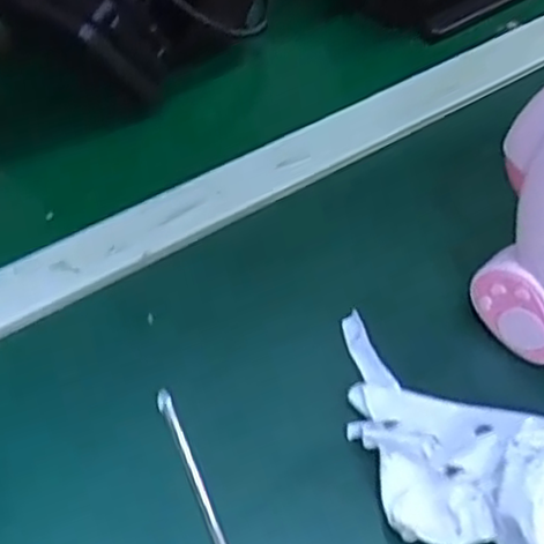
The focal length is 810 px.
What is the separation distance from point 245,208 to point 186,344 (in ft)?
0.338

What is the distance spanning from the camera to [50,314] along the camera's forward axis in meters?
0.491

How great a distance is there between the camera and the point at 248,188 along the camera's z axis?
0.562m

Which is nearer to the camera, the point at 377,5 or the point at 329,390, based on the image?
the point at 329,390

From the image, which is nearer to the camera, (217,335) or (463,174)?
(217,335)

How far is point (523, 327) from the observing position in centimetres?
49.6

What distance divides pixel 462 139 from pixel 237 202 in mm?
151

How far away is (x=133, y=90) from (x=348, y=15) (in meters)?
0.222

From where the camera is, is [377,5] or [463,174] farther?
[377,5]

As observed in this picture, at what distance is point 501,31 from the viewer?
723mm

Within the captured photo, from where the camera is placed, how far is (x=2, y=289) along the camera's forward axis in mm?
497

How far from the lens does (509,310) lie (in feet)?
1.629

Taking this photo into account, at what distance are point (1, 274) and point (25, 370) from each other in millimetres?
74

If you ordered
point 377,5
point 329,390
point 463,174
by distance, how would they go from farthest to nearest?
point 377,5 > point 463,174 > point 329,390

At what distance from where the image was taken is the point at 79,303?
50.0 cm

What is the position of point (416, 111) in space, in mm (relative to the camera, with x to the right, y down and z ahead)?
(98, -112, 592)

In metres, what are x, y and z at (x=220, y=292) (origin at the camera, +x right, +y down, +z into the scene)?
(-0.034, 0.013, 0.513)

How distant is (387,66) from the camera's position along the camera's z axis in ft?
2.250

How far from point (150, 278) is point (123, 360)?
2.34 inches

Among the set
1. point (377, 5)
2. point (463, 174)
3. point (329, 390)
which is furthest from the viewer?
point (377, 5)

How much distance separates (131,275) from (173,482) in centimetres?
13.8

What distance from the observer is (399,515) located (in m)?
0.440

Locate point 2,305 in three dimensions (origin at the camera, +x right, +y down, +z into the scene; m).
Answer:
(-0.168, 0.021, 0.490)
